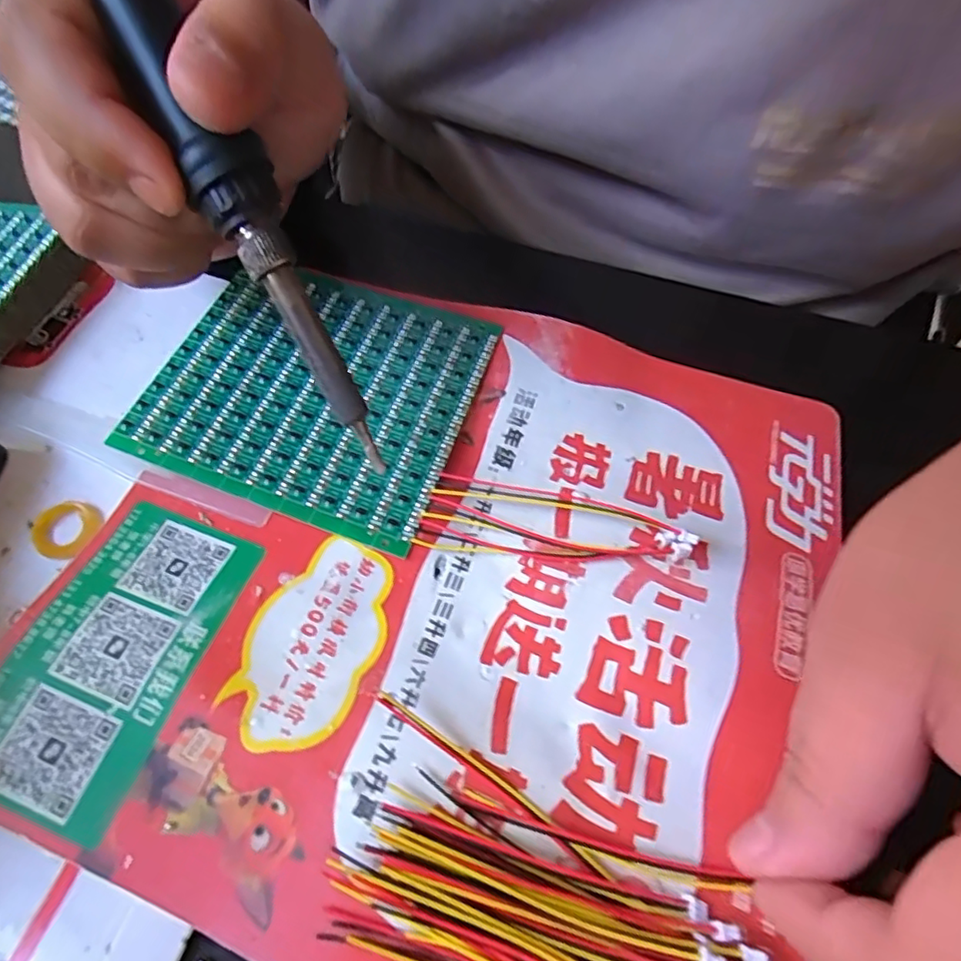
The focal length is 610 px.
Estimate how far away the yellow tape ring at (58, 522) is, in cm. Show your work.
Edges: (30, 524), (102, 524)
Actual span ≈ 2.2 cm
Apparent span = 102 - 30 = 72 px
Depth = focal length * actual span / apparent span = 610 * 2.2 / 72 = 18.6 cm
